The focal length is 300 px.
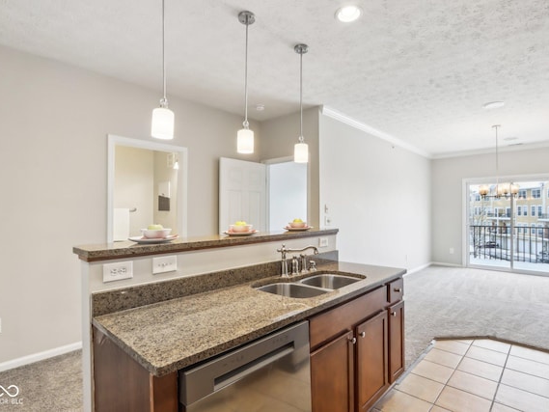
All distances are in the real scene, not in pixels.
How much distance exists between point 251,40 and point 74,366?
3.09 meters

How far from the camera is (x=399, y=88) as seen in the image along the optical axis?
332 cm

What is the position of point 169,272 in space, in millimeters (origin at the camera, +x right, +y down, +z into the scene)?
(-556, 354, 1625)

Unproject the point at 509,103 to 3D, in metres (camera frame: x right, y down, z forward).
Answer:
(2.98, -1.29, 3.67)

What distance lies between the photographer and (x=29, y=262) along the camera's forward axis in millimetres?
2703

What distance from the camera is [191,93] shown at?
3555 millimetres

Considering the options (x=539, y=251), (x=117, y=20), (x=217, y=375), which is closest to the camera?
(x=217, y=375)

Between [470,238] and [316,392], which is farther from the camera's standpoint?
[470,238]

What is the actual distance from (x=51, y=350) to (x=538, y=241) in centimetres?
820

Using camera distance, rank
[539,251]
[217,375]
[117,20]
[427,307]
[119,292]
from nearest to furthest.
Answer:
[217,375]
[119,292]
[117,20]
[427,307]
[539,251]

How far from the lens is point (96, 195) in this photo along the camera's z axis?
3.05 m

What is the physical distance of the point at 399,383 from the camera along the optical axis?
2.35m

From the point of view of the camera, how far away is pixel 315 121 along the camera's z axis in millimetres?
3882

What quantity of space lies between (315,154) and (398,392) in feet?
8.71

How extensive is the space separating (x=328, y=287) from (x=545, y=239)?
20.8 ft

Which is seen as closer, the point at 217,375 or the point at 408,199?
the point at 217,375

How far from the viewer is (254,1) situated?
1.99m

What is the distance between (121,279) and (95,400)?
0.54 metres

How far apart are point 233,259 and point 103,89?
2.42 meters

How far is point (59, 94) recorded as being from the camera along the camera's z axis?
2.86 meters

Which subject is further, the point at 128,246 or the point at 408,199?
the point at 408,199

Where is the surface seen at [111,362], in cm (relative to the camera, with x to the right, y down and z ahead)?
(-66, 63, 124)

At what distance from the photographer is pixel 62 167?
9.40 feet
